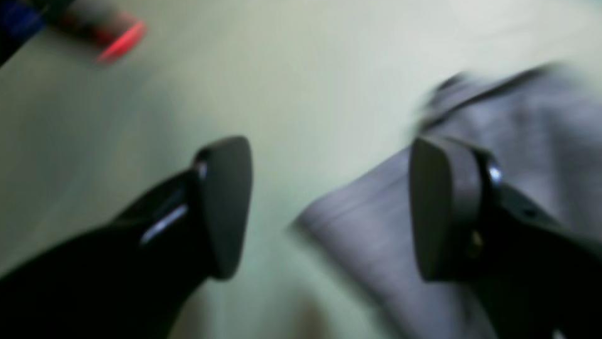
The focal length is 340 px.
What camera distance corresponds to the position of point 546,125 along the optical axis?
244 millimetres

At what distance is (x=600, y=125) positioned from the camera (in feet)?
0.80

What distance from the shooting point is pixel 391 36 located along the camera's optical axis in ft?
0.94

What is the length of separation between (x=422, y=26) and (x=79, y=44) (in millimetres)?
275

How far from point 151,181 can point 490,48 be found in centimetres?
28.6

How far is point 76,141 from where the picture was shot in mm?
237

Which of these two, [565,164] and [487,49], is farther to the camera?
[487,49]

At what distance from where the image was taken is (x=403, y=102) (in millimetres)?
254

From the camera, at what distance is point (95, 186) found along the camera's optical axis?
223 mm

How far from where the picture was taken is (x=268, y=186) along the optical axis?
0.732ft

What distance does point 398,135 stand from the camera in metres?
0.24

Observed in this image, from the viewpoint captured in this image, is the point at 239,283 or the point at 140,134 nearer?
the point at 239,283

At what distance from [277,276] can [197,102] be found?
0.447ft

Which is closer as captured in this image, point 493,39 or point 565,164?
point 565,164

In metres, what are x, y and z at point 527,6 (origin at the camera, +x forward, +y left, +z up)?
(0.308, -0.216, 0.155)

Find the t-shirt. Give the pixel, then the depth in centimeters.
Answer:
(560, 158), 23.2 centimeters

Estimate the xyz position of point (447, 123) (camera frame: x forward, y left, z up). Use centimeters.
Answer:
(24.4, -10.9, 3.4)

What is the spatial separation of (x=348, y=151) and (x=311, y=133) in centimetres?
2.9
